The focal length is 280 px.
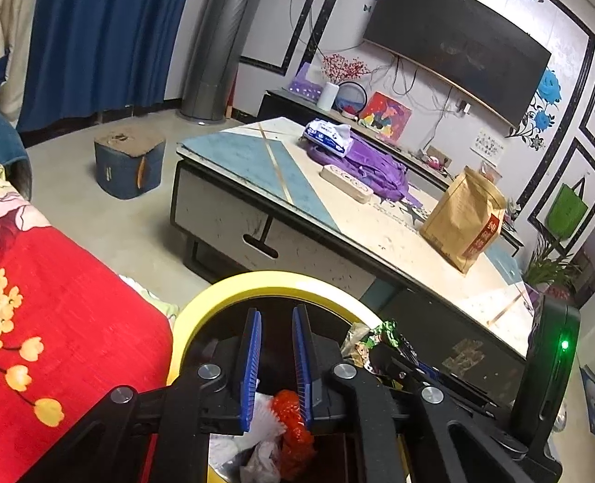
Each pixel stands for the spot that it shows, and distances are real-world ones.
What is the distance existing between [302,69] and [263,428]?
2.213 metres

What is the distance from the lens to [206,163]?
2.217ft

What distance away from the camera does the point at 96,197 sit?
1012 mm

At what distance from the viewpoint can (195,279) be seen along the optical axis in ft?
3.030

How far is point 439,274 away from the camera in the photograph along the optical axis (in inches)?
26.11

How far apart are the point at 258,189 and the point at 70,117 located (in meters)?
1.627

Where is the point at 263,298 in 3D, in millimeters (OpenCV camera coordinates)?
(-38, 65, 315)

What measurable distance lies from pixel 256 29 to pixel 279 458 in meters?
2.565

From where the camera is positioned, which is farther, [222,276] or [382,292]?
[222,276]

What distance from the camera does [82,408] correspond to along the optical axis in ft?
0.316

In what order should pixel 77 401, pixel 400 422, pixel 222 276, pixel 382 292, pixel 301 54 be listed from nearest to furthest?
1. pixel 400 422
2. pixel 77 401
3. pixel 382 292
4. pixel 222 276
5. pixel 301 54

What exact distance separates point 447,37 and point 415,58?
0.311 metres

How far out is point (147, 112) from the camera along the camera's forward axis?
72.88 inches

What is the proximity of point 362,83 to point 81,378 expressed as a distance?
217.0 cm

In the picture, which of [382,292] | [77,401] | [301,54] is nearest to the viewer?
[77,401]

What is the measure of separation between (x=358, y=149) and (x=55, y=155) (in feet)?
5.198

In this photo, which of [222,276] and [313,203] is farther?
[222,276]

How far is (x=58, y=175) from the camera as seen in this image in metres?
1.005

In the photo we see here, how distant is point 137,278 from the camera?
828 millimetres

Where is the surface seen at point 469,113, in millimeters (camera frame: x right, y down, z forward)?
(1224, -902, 1584)

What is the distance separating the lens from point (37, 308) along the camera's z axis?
119 millimetres

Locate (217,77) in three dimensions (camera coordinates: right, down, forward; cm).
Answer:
(-58.8, -126.7, 185.8)

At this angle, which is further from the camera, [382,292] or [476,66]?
[476,66]
